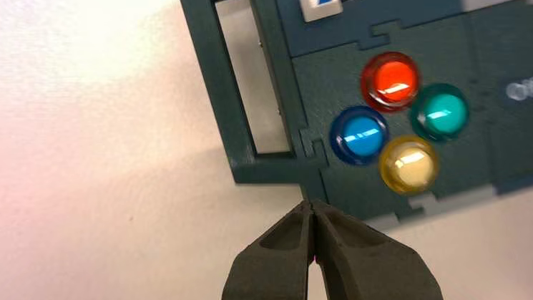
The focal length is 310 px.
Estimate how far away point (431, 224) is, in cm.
27.4
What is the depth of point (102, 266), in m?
0.259
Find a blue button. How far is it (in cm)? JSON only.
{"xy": [362, 133], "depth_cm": 16.3}
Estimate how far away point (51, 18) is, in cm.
23.0
